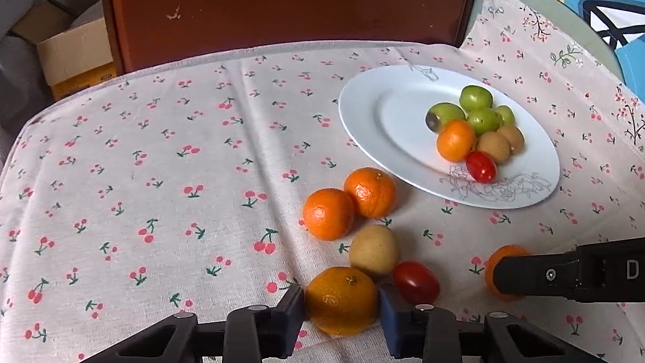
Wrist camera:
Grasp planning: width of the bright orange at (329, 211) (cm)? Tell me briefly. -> 2.9 centimetres wide.
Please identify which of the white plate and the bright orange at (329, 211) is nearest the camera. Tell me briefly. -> the bright orange
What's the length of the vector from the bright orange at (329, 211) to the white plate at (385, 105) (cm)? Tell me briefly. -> ~15.4 centimetres
